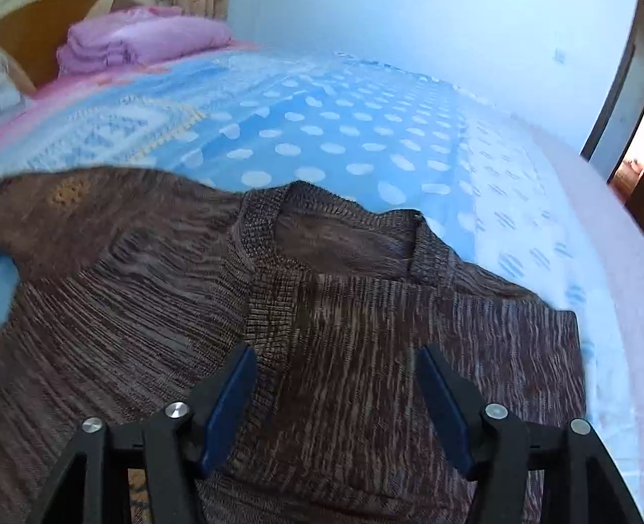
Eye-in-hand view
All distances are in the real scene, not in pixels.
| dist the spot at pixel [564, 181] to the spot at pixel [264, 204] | 0.612 meters |
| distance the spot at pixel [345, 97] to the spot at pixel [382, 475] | 0.594 meters |
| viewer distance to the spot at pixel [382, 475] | 0.119 meters |
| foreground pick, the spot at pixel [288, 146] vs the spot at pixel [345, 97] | the spot at pixel [288, 146] |
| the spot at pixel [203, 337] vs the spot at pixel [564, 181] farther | the spot at pixel [564, 181] |
